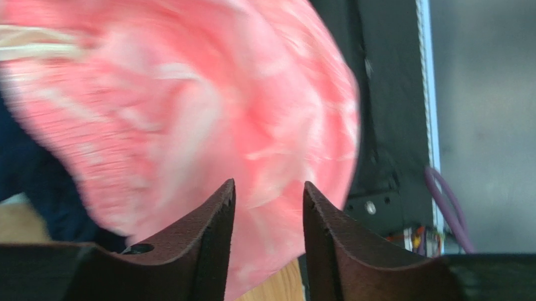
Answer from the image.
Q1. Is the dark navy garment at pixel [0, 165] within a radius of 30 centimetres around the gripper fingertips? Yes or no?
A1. yes

